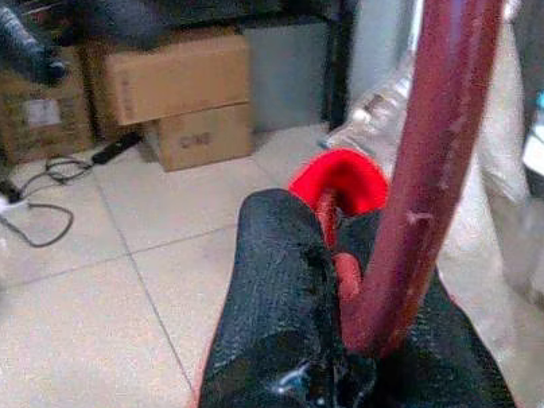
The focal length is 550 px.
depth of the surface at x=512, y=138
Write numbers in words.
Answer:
seventy-seven centimetres
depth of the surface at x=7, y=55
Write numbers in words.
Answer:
twenty centimetres
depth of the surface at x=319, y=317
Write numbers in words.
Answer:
six centimetres
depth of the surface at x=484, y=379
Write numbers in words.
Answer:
six centimetres
